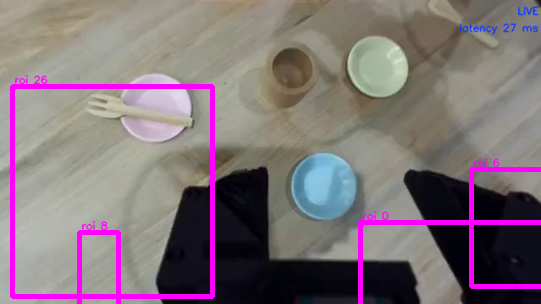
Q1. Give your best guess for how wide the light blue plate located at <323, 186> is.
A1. 0.082m

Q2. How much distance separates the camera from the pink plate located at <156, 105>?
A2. 0.355m

